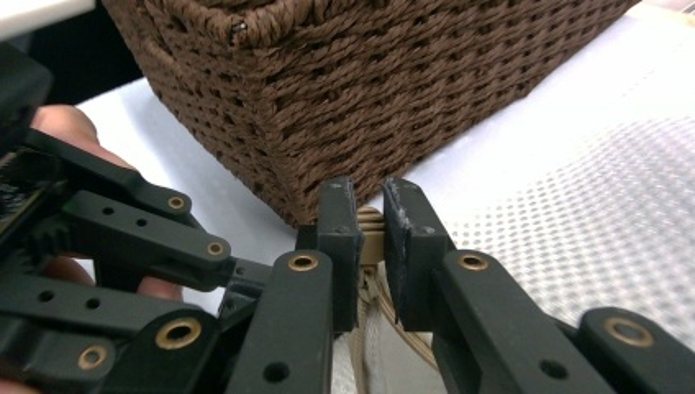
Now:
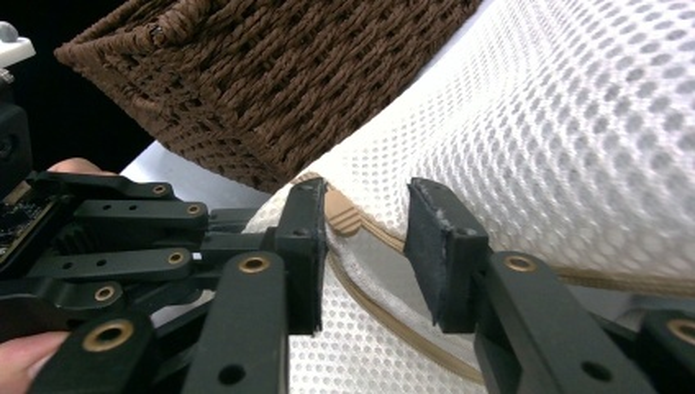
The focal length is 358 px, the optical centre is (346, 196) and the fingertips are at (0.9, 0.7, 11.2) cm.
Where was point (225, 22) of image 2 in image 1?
[313, 40]
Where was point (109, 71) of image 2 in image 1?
[140, 14]
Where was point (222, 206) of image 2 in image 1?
[210, 197]
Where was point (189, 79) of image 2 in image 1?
[251, 88]
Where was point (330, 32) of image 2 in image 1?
[402, 79]
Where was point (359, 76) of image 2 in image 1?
[407, 128]
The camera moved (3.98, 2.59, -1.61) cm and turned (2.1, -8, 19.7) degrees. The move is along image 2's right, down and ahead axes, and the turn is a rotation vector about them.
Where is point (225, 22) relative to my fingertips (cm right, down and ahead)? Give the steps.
Same point in image 1: (313, 40)
Lens distortion: small
Without the rotation = (313, 40) rotated by (-2.1, 8, -19.7) degrees = (315, 68)
Disparity in x = 315 - 225 = 90 px
Pixels from centre = 315 - 346 = -31 px
Depth = (focal length * move right - pixels from centre * move ahead) / disparity = (358 * 3.98 - (-31) * (-1.61)) / 90 = (1424.84 - 49.91) / 90 = 1374.93 / 90 = 15.3 cm
Right of the camera = (x - centre x) * depth / focal length = (225 - 346) * 15.3 / 358 = -5.2 cm
Down from the camera = (y - centre y) * depth / focal length = (22 - 196) * 15.3 / 358 = -7.4 cm
From the fingertips = (right, down, depth) - fingertips = (-5.2, -7.4, 15.3) - (0.9, 0.7, 11.2) = (-6.1, -8.1, 4.1) cm
Between the fingers? no
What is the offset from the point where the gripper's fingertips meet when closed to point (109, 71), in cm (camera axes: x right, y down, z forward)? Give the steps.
Same point in image 1: (140, 14)
Lens distortion: small
Without the rotation = (140, 14) rotated by (-2.1, 8, -19.7) degrees = (162, 107)
Disparity in x = 162 - 109 = 53 px
Pixels from centre = 162 - 346 = -184 px
Depth = (focal length * move right - pixels from centre * move ahead) / disparity = (358 * 3.98 - (-184) * (-1.61)) / 53 = (1424.84 - 296.24) / 53 = 1128.6 / 53 = 21.3 cm
Right of the camera: about -14.3 cm
Down from the camera: about -7.6 cm
From the fingertips = (right, down, depth) - fingertips = (-14.3, -7.6, 21.3) - (0.9, 0.7, 11.2) = (-15.2, -8.3, 10.1) cm
Between the fingers? no
